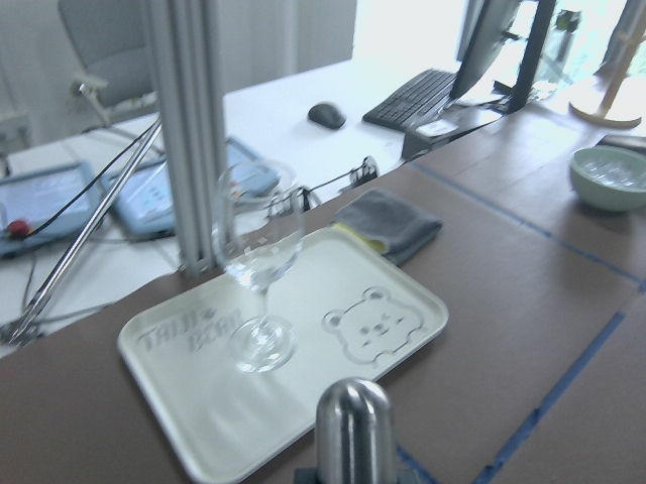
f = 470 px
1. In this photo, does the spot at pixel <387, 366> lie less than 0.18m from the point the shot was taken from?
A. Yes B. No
B
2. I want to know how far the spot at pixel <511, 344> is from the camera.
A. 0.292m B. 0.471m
B
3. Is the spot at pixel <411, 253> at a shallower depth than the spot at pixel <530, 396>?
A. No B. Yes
A
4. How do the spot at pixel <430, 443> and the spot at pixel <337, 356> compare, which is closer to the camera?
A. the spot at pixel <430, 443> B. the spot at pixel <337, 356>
A
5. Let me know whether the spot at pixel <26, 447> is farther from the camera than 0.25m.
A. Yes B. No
A
